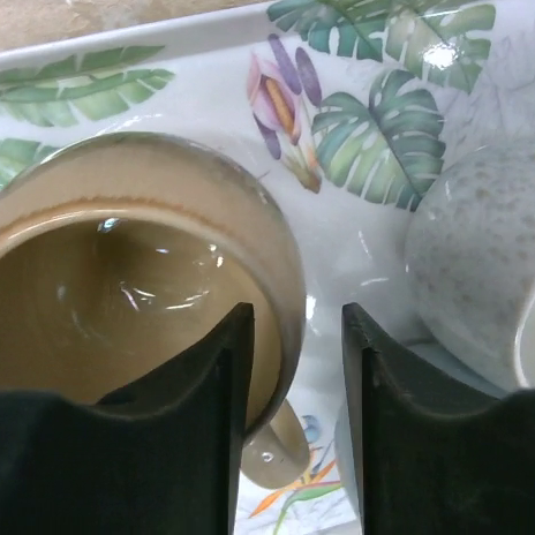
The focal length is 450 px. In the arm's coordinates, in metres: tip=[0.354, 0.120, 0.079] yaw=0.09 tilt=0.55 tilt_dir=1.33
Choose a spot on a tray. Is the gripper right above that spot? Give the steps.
Tray: at (346, 93)
Going straight down, the gripper lands at: (273, 251)
Offset right in the image ≈ 0.032 m
Offset up in the image ≈ 0.066 m
Image right, in the arm's axes = (cos(yaw), sin(yaw)) = (cos(0.09), sin(0.09)) = (0.996, 0.090)
Image up, in the arm's axes = (-sin(yaw), cos(yaw)) = (-0.090, 0.996)
Move = offset right * image right + offset up * image up = 0.032 * (0.996, 0.090) + 0.066 * (-0.090, 0.996) = (0.026, 0.069) m
New position = tip + move = (0.354, 0.120) + (0.026, 0.069) = (0.380, 0.189) m
Distance to move = sqrt(0.026^2 + 0.069^2) = 0.074 m
Lined up (within 0.02 m)? 0.074 >= 0.02, so no
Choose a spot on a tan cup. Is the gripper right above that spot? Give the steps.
Tan cup: at (121, 247)
Going straight down, the gripper lands at: (273, 251)
Offset right in the image ≈ -0.061 m
Offset up in the image ≈ 0.011 m
Image right, in the arm's axes = (cos(yaw), sin(yaw)) = (cos(0.09), sin(0.09)) = (0.996, 0.090)
Image up, in the arm's axes = (-sin(yaw), cos(yaw)) = (-0.090, 0.996)
Move = offset right * image right + offset up * image up = -0.061 * (0.996, 0.090) + 0.011 * (-0.090, 0.996) = (-0.062, 0.005) m
New position = tip + move = (0.354, 0.120) + (-0.062, 0.005) = (0.292, 0.125) m
Distance to move = sqrt((-0.062)^2 + 0.005^2) = 0.062 m
Lined up (within 0.02 m)? 0.062 >= 0.02, so no
